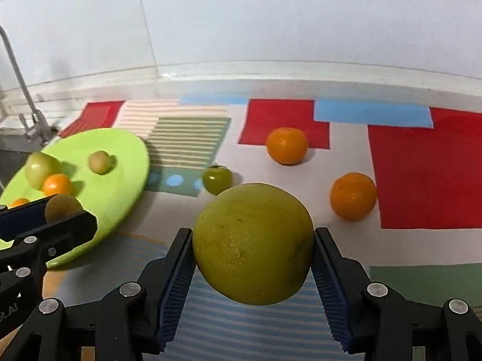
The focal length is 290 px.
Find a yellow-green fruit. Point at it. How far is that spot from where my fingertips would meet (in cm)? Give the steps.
Where the fingertips would meet: at (255, 235), depth: about 12.9 cm
Yellow-green fruit: at (252, 239), depth: about 9.9 cm
Ahead = object depth - fingertip depth = 9.9 - 12.9 = -3.0 cm
Right of the fingertips: about -0.1 cm
Down from the fingertips: about -0.7 cm
Total distance = sqrt(ahead^2 + right^2 + down^2) = sqrt((-3.0)^2 + (-0.1)^2 + (-0.7)^2) = 3.1 cm
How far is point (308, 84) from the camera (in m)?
0.363
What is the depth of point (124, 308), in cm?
6.6
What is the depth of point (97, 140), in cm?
34.7
